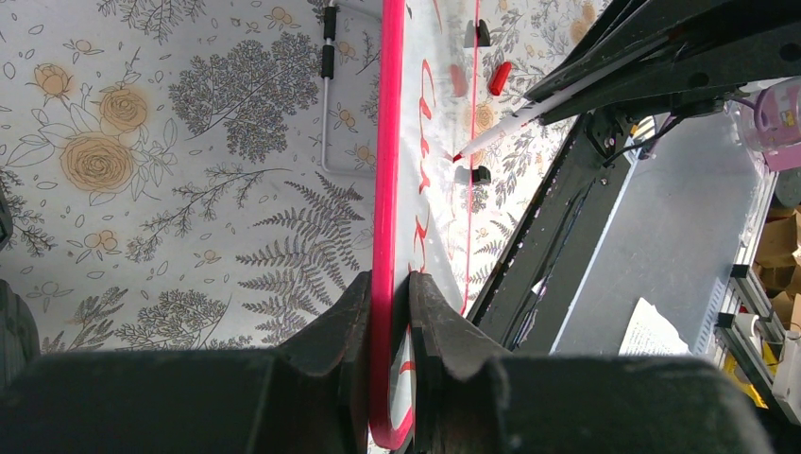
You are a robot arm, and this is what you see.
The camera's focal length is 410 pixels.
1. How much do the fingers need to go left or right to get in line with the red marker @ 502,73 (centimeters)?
right 11.3
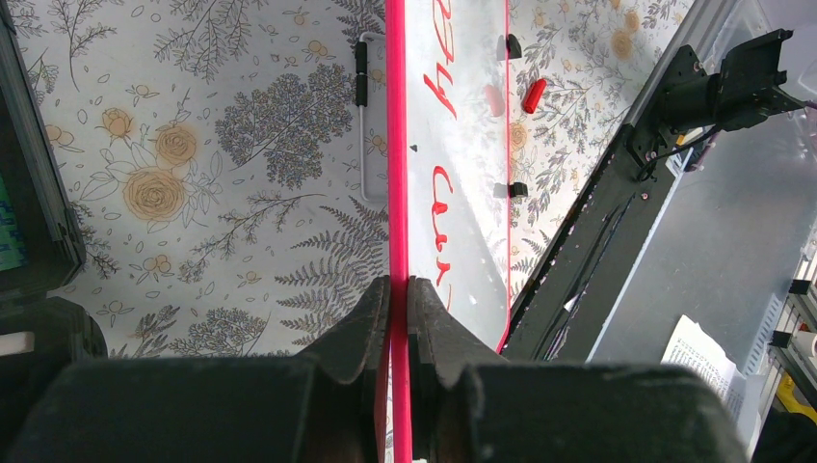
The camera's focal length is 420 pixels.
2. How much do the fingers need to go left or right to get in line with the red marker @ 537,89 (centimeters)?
right 14.3
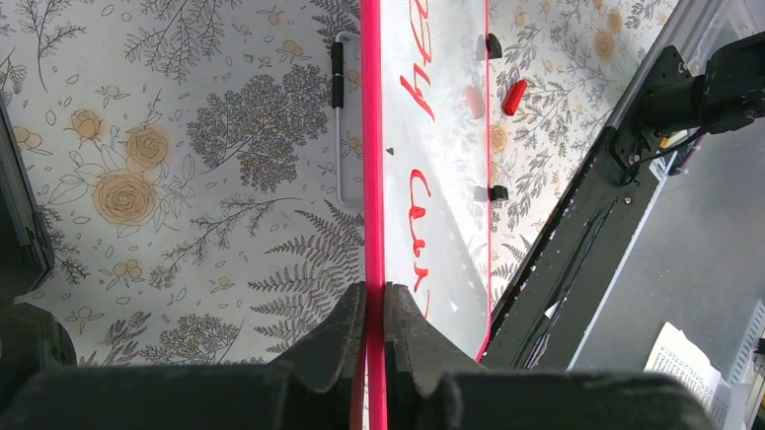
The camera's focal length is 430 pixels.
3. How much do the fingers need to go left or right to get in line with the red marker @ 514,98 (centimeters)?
right 14.1
